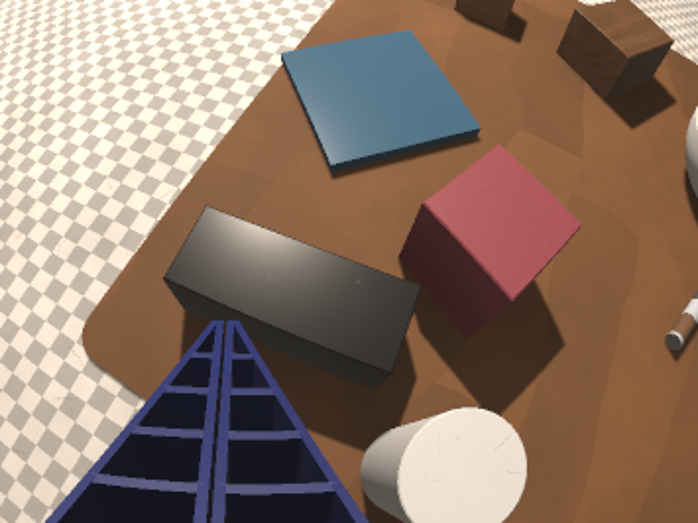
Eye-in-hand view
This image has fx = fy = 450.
The vector from the battery at pixel (x=689, y=317) to the cylinder at pixel (x=447, y=472) has a length of 6.9 inches.
By my estimate, the battery at pixel (x=689, y=317) is 7.6 inches from the camera.
Looking through the camera, the block at pixel (x=293, y=297) is about 6.0 inches away.
